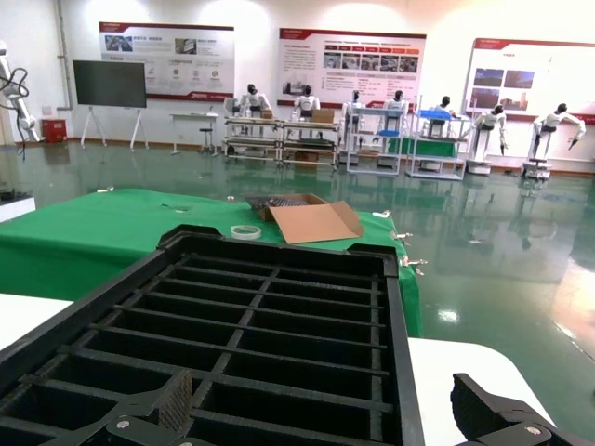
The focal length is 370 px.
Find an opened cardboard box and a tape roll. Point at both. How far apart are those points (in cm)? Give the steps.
Opened cardboard box: at (310, 221), depth ~ 109.4 cm
Tape roll: at (245, 232), depth ~ 108.4 cm
Offset across the image ~ 19.6 cm
Depth offset = 109.4 - 108.4 = 1.0 cm
Total distance = sqrt(offset across the image**2 + depth offset**2) = sqrt(19.6**2 + 1.0**2) = 19.6 cm
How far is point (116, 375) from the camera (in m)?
0.326
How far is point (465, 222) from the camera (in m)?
4.006
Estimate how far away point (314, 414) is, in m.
0.293
